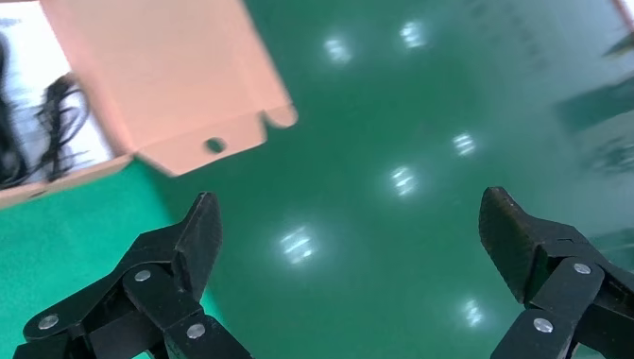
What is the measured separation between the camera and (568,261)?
0.327 feet

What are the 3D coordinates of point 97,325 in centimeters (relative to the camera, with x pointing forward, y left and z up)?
(9.2, 4.9, -3.2)

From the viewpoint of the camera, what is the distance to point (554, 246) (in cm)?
11.0

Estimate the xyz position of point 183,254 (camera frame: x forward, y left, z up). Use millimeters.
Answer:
(114, 37, -21)

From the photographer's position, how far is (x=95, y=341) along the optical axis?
91 mm

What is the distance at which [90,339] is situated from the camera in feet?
0.294

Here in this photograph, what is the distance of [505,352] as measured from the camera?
7.3 centimetres

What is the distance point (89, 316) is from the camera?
9.0cm

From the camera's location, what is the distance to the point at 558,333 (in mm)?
77

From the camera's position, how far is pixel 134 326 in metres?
0.100

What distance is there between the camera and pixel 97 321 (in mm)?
92

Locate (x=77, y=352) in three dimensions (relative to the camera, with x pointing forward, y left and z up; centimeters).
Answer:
(8.5, 5.0, -3.6)
